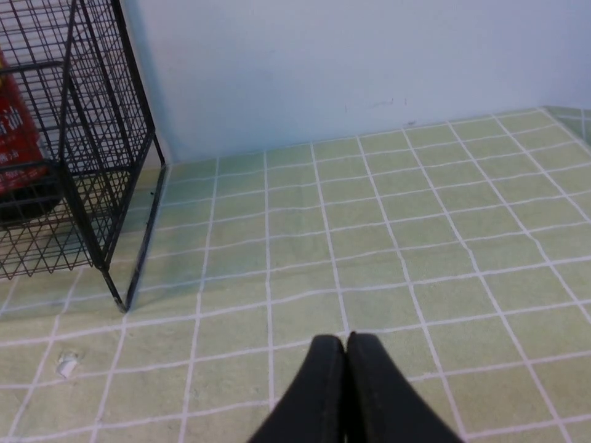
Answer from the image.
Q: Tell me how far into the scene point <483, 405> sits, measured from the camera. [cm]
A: 30.4 cm
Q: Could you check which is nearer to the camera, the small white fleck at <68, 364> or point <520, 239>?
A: The small white fleck at <68, 364>
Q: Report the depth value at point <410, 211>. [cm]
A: 46.3 cm
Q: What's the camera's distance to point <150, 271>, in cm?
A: 43.1 cm
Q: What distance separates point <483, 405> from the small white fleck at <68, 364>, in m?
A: 0.254 m
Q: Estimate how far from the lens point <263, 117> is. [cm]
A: 57.0 cm
